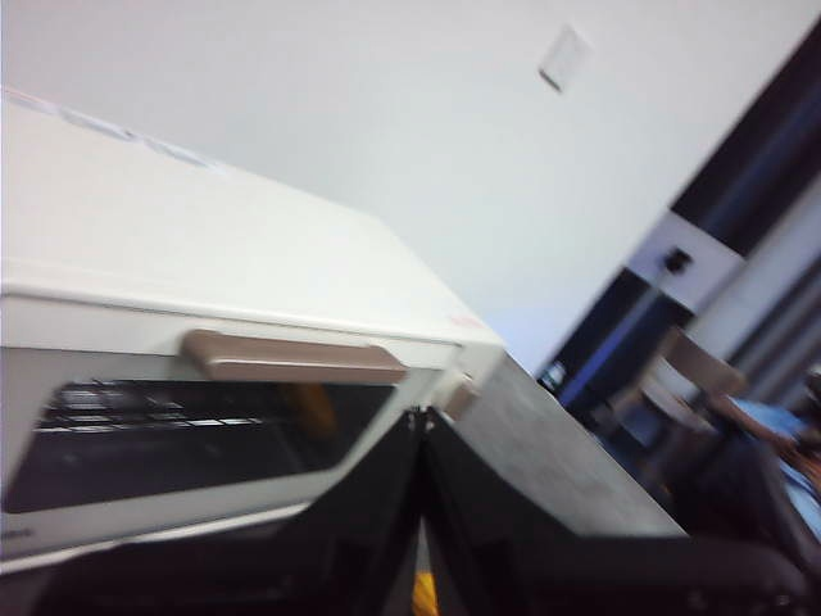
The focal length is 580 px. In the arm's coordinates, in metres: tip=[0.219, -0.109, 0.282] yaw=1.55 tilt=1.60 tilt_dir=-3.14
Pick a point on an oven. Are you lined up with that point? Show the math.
Oven: at (232, 281)
Going straight down, the gripper lands: below the image
Error right in the image ≈ -0.076 m
Error up in the image ≈ 0.176 m
Image right, in the arm's axes = (cos(yaw), sin(yaw)) = (cos(1.55), sin(1.55)) = (0.021, 1.000)
Image up, in the arm's axes = (-sin(yaw), cos(yaw)) = (-1.000, 0.021)
Move = error right × image right + error up × image up = -0.076 × (0.021, 1.000) + 0.176 × (-1.000, 0.021) = (-0.178, -0.072) m
New position = tip + move = (0.219, -0.109) + (-0.178, -0.072) = (0.041, -0.181) m
Distance to move = √((-0.178)² + (-0.072)²) = 0.192 m
Lined up (within 0.02 m)? 0.192 ≥ 0.02, so no
